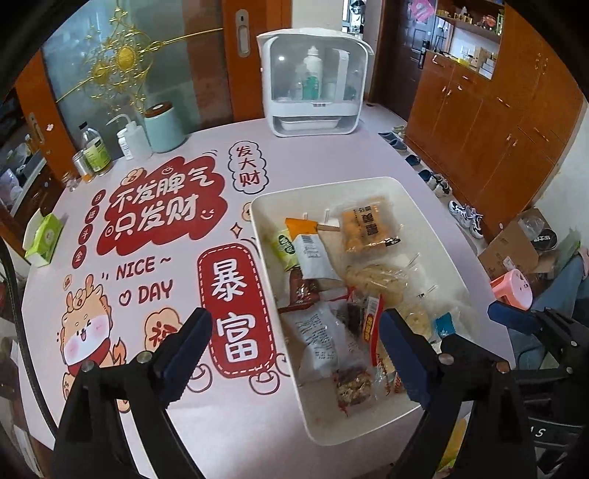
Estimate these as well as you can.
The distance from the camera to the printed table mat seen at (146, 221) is 39.6 cm.
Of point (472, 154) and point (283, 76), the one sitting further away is point (472, 154).
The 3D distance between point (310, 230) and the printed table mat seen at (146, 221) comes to 33.4 cm.
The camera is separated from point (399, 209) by 34.6 cm.
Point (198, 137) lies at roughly 57.3 cm from the camera.
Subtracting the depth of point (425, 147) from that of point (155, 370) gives -160.4 cm.
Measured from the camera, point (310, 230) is 34.2 cm away.
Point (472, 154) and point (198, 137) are 179.3 cm apart.
